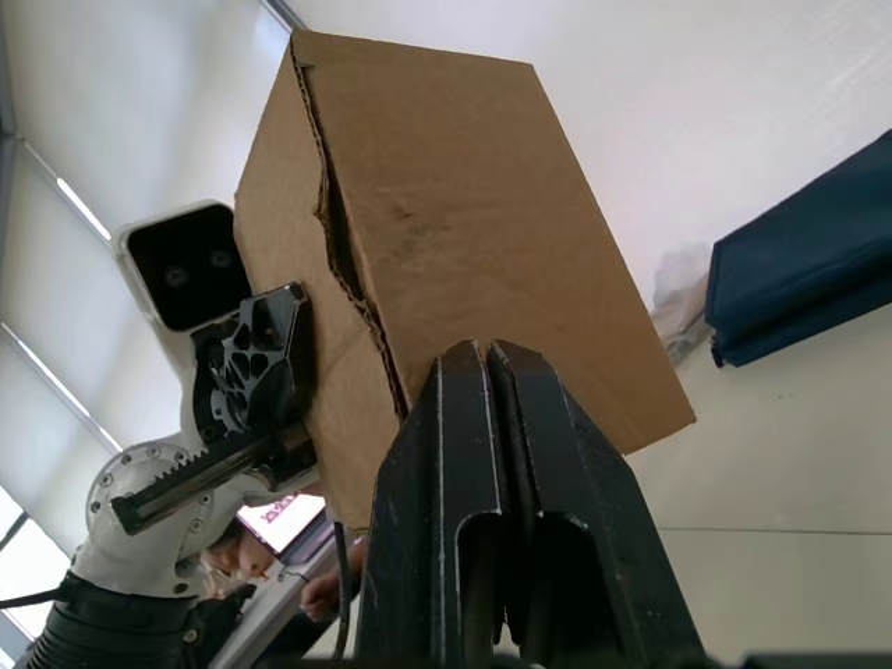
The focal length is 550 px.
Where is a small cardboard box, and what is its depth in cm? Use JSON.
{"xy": [413, 187], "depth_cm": 11.8}
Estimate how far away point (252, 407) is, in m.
0.167
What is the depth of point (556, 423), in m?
0.069
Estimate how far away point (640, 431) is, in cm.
12.2
